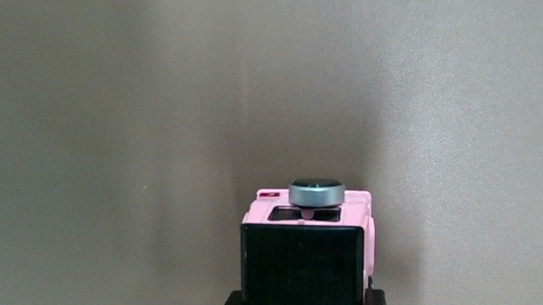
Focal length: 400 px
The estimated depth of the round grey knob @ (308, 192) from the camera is 0.139 meters.
